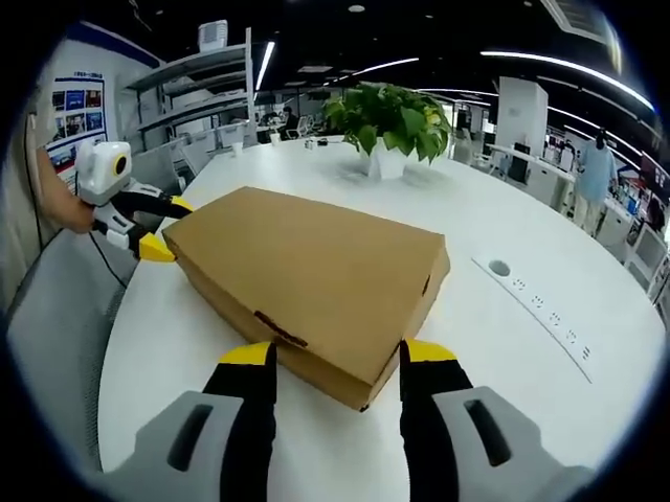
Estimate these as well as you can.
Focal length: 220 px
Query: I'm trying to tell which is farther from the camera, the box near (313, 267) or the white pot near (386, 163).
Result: The white pot
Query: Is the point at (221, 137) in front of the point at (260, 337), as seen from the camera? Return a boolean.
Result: False
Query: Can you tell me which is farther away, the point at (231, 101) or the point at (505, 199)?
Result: The point at (231, 101)
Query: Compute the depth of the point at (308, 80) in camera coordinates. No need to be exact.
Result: 5334 mm
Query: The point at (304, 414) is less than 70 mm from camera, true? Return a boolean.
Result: False
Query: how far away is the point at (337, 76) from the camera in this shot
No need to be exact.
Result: 5374 mm
